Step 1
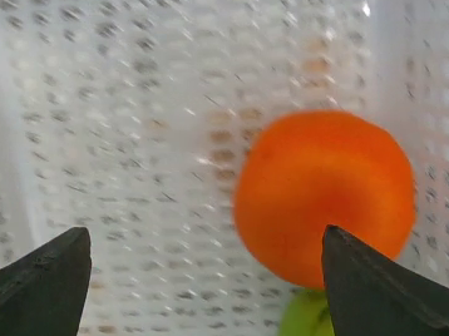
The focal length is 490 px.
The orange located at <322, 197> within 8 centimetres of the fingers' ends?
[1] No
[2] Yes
[2] Yes
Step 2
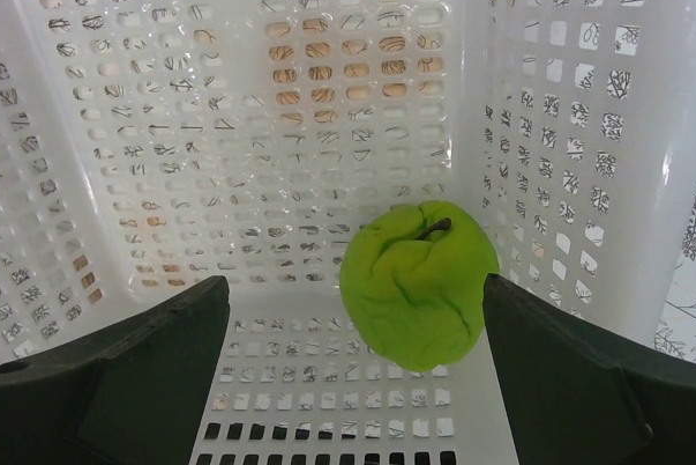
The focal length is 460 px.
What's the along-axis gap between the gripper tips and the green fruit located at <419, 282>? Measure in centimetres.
1.1 centimetres.
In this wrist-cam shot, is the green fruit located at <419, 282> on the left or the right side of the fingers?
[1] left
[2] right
[2] right
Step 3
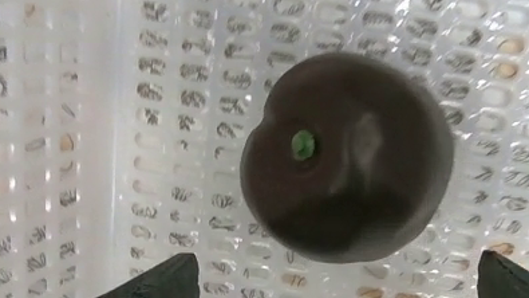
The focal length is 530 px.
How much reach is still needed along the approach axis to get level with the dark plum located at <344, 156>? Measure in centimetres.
1.6 centimetres.
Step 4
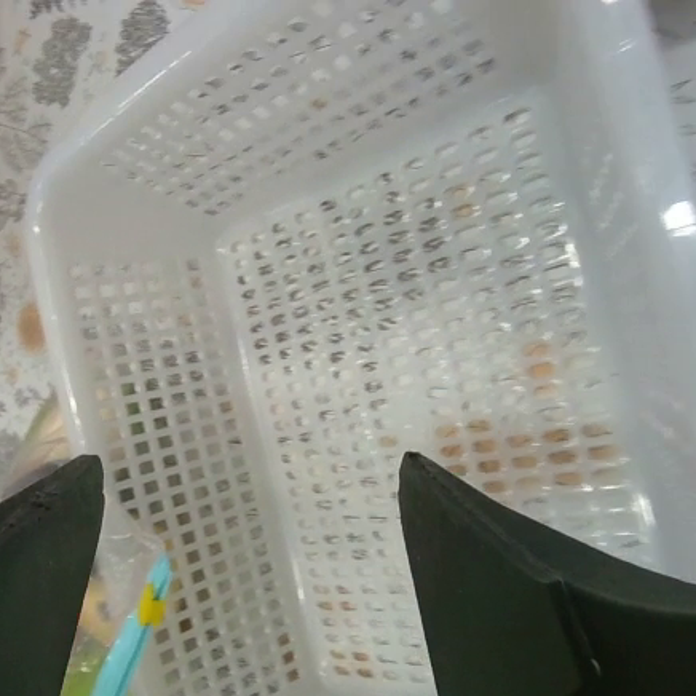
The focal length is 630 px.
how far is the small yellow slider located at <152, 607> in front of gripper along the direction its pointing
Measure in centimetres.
0.5 centimetres.
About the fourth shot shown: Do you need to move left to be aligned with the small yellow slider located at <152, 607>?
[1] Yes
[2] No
[1] Yes
